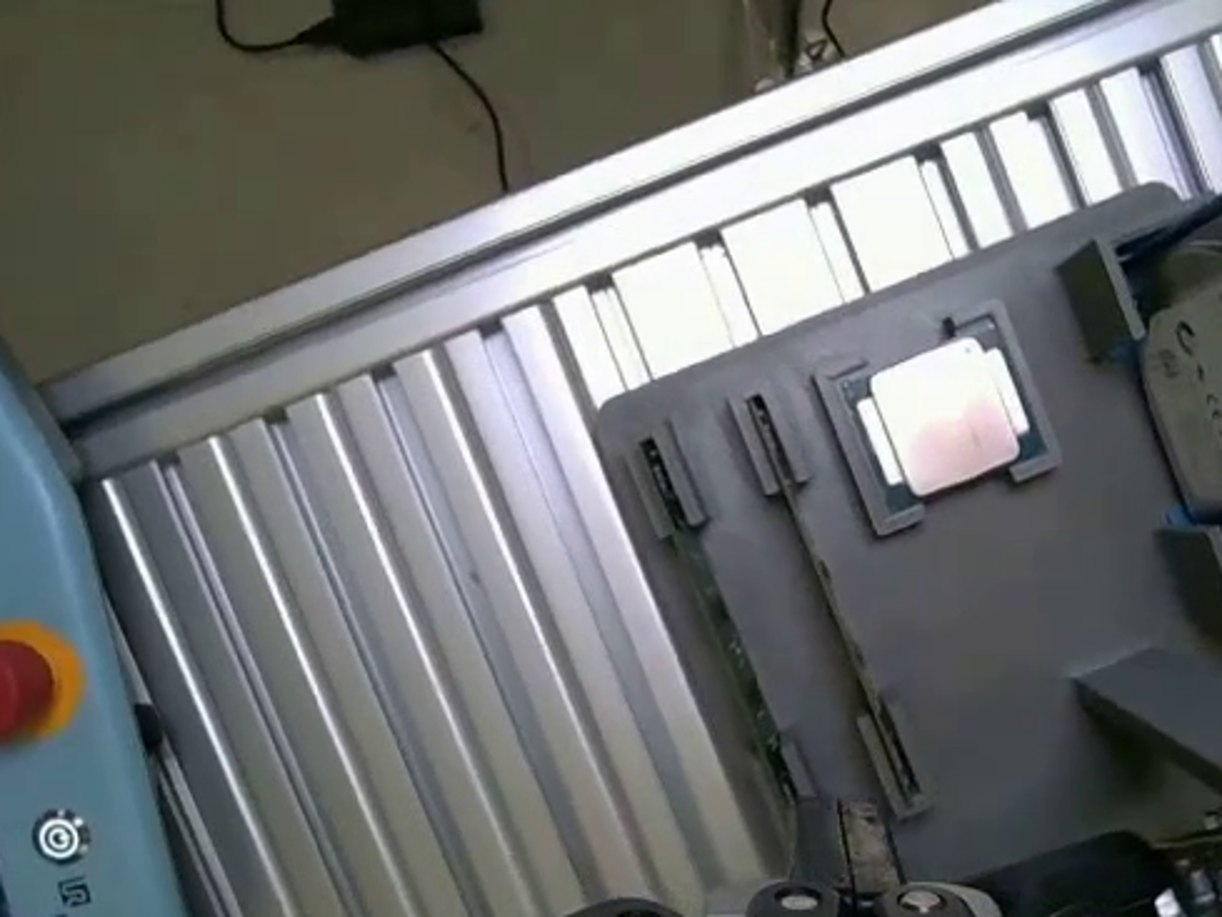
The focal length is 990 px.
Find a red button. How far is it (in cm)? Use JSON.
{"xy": [3, 678], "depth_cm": 27.7}
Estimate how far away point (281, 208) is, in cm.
118.0
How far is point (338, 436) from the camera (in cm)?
33.5
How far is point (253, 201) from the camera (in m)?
1.180
